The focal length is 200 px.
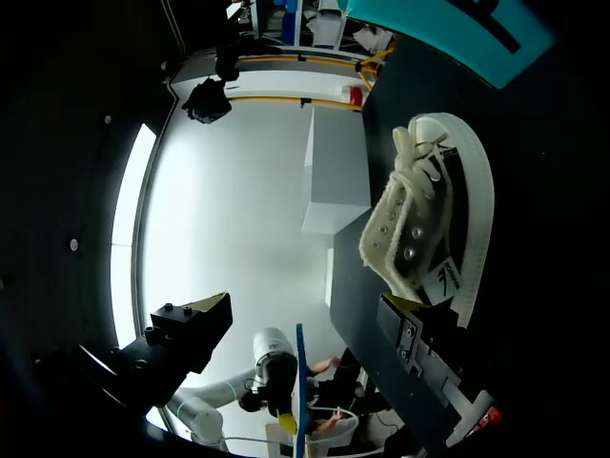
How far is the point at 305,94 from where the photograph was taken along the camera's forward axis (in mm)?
1969

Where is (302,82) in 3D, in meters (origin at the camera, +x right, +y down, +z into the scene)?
(-0.042, -1.568, 1.790)

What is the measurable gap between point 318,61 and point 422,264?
2052 mm

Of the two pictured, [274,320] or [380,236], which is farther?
[274,320]

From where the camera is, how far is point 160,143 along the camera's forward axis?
1.734 meters

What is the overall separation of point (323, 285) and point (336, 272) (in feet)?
3.229

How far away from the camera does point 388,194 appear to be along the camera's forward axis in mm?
189

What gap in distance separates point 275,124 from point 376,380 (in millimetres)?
2069

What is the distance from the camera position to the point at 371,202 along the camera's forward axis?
0.446 meters

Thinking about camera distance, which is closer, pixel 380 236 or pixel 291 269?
pixel 380 236

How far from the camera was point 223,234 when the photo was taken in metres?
1.664

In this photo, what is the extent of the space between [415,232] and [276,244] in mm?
1583

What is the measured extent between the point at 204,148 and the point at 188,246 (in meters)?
0.989

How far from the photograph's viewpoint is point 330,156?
0.460m

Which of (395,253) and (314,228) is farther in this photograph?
(314,228)

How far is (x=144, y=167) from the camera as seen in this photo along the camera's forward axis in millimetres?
1474

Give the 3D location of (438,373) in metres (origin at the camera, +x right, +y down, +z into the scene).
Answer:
(0.045, 0.050, 0.043)

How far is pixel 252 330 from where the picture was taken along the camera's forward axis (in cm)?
156.5

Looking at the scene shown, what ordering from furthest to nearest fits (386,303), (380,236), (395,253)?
(380,236) > (395,253) > (386,303)

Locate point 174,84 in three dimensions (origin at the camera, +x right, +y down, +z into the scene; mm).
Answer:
(-1578, -1704, 1566)

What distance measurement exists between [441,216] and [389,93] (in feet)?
1.083

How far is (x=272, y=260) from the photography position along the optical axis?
1.664 meters

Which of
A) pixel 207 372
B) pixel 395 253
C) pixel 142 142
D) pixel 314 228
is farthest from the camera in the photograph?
pixel 207 372
